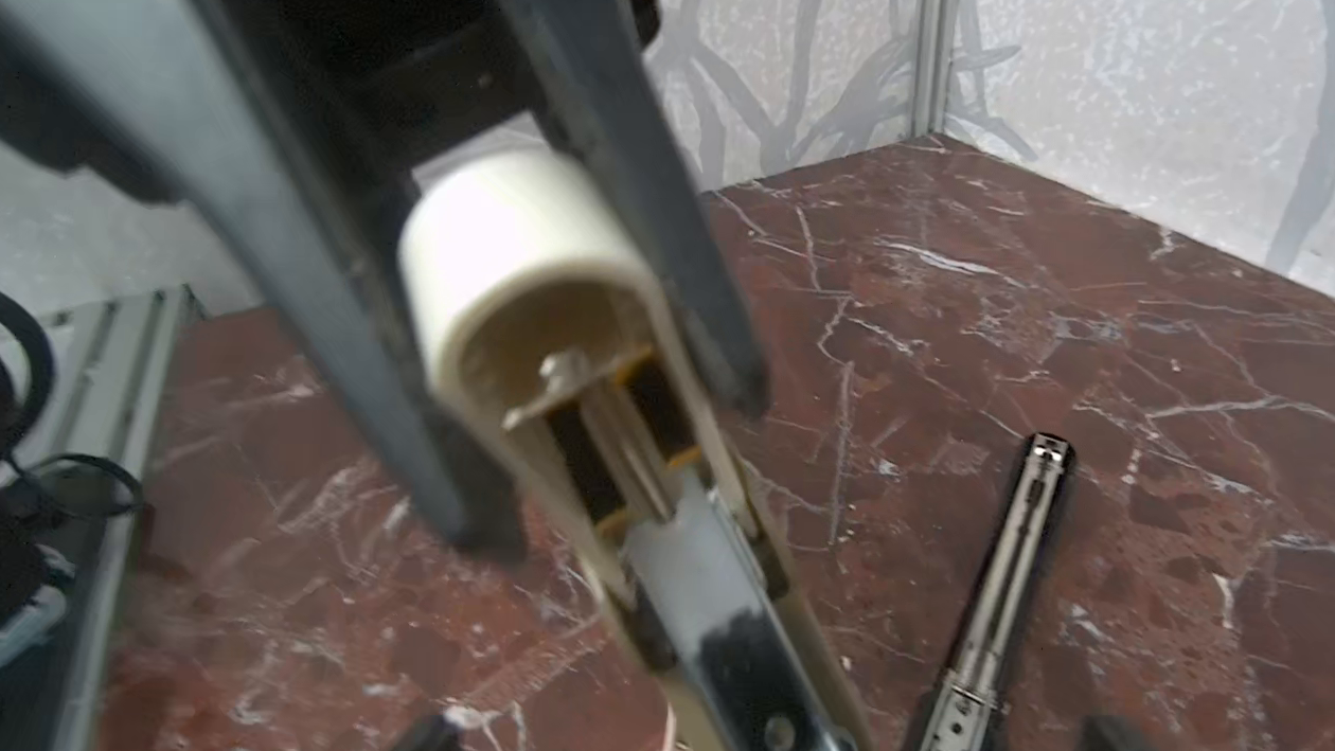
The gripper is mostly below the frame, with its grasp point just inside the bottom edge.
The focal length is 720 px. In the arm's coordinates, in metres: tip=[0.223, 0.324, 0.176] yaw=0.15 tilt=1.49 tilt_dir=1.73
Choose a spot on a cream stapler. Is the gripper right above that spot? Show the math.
Cream stapler: pixel (540, 250)
Where the gripper would land: (752, 748)
Error right in the image ≈ -0.014 m
Error up in the image ≈ -0.001 m
Image right, in the arm's axes = (cos(yaw), sin(yaw)) = (cos(0.15), sin(0.15)) = (0.989, 0.149)
Image up, in the arm's axes = (-sin(yaw), cos(yaw)) = (-0.149, 0.989)
Move = error right × image right + error up × image up = -0.014 × (0.989, 0.149) + (-0.001) × (-0.149, 0.989) = (-0.014, -0.003) m
Target = tip + move = (0.223, 0.324) + (-0.014, -0.003) = (0.209, 0.321) m
Distance to move = √((-0.014)² + (-0.003)²) = 0.014 m
Lined up (within 0.02 m)? 0.014 < 0.02, so yes
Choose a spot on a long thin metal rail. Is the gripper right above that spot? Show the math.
Long thin metal rail: pixel (1001, 633)
Where the gripper would land: (752, 748)
Error right in the image ≈ 0.086 m
Error up in the image ≈ 0.121 m
Image right, in the arm's axes = (cos(yaw), sin(yaw)) = (cos(0.15), sin(0.15)) = (0.989, 0.149)
Image up, in the arm's axes = (-sin(yaw), cos(yaw)) = (-0.149, 0.989)
Move = error right × image right + error up × image up = 0.086 × (0.989, 0.149) + 0.121 × (-0.149, 0.989) = (0.067, 0.132) m
Target = tip + move = (0.223, 0.324) + (0.067, 0.132) = (0.290, 0.456) m
Distance to move = √(0.067² + 0.132²) = 0.148 m
Lined up (within 0.02 m)? 0.148 ≥ 0.02, so no
